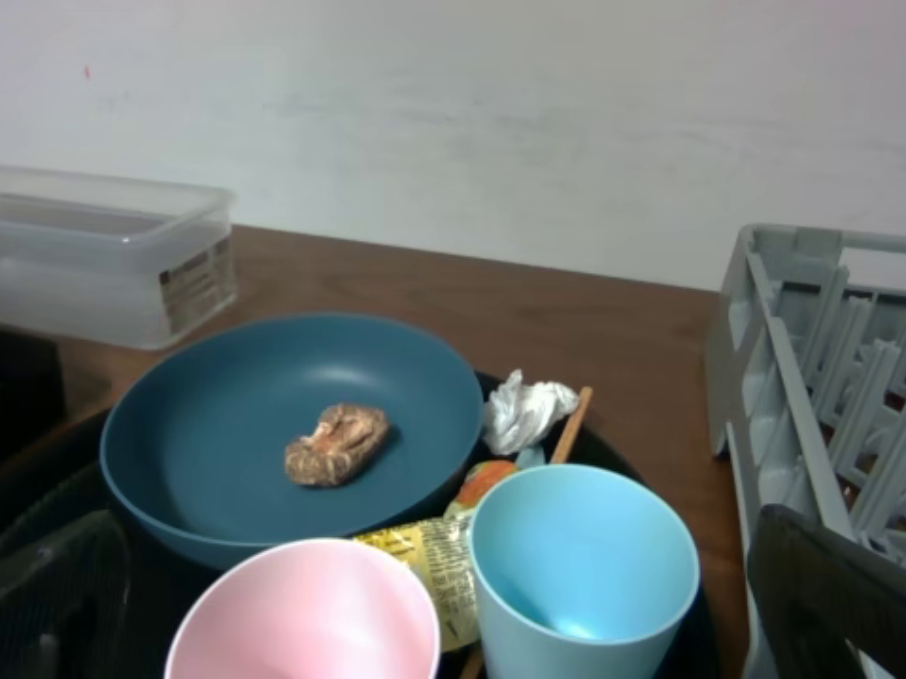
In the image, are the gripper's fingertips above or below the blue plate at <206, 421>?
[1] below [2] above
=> [1] below
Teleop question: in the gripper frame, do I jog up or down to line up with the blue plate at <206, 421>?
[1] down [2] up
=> [1] down
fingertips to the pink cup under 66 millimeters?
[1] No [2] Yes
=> [1] No
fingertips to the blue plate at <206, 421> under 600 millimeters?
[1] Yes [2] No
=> [1] Yes
